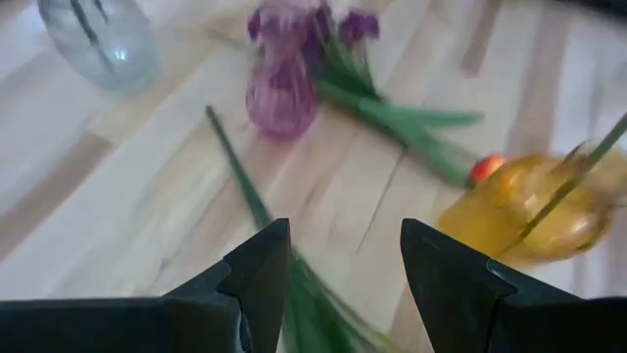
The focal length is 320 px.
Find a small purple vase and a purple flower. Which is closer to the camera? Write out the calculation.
Small purple vase: pixel (281, 99), depth ≈ 23.9 cm
Purple flower: pixel (360, 24), depth ≈ 34.1 cm
Comparison: 23.9 < 34.1
Closer: small purple vase
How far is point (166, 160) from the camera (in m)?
0.268
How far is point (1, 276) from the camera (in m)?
0.217
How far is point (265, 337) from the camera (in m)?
0.075
